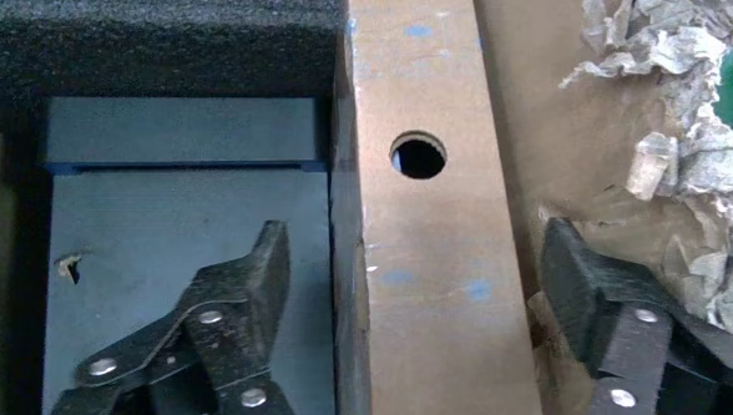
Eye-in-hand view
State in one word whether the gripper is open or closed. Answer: Open
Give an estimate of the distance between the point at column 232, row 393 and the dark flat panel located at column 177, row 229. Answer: 22.7 cm
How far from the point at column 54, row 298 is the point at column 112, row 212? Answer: 5.3 cm
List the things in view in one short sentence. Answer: There are two gripper fingers, brown cardboard with a round hole, a dark grey-blue panel, rough black material, crumpled greyish paper-like scraps and a bit of something green.
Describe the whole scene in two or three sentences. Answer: A gripper with two dark, riveted fingers is held over a brown cardboard surface with a round hole in it and faint blue marks. To the left is a flat, dark grey-blue surface with a small torn spot, below a rough black material. To the right are crumpled, torn pieces of greyish paper-like material on brown cardboard, with a bit of green at the edge.
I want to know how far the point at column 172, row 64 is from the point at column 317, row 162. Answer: 8.9 cm
